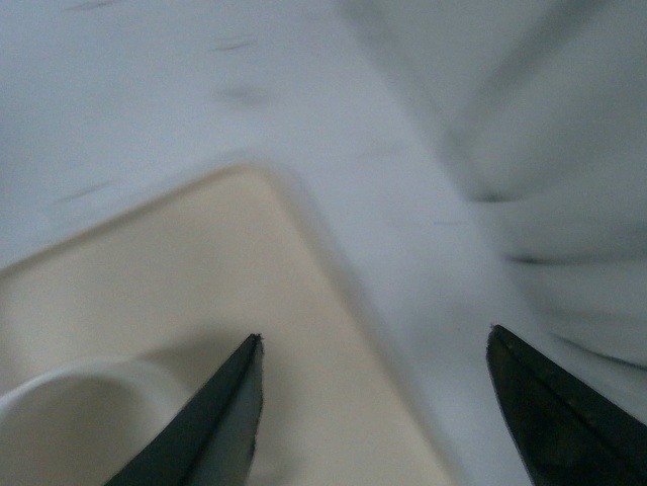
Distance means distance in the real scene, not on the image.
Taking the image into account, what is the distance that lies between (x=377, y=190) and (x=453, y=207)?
0.066m

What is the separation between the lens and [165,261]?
0.932 feet

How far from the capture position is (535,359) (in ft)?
0.277

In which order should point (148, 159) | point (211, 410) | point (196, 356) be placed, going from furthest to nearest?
point (148, 159)
point (196, 356)
point (211, 410)

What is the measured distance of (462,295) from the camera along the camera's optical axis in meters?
0.320

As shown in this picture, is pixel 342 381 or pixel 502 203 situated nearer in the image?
pixel 342 381

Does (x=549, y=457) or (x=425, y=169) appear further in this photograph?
(x=425, y=169)

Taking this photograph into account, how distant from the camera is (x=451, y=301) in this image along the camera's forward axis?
317mm

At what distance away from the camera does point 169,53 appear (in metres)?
0.334

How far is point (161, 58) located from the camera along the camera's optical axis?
331 millimetres

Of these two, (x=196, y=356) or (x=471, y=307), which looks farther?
(x=471, y=307)

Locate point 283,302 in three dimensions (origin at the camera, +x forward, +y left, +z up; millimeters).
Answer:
(292, 29, -39)

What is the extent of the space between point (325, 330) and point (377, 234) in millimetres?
87

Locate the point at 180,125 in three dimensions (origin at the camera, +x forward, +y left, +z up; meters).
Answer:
(0.316, 0.113, 0.097)

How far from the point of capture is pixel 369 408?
0.282 metres

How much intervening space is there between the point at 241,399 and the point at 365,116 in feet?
1.003

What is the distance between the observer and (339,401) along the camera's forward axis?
28.1 centimetres

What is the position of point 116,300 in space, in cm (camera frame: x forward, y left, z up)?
(27.2, 14.1, -3.5)

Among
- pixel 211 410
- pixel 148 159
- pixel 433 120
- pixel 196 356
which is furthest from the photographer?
pixel 433 120

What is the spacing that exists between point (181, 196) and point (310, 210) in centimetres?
9.7

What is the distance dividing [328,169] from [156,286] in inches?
6.21

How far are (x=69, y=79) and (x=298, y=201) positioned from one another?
0.206 m

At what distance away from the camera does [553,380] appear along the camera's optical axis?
7.8 centimetres
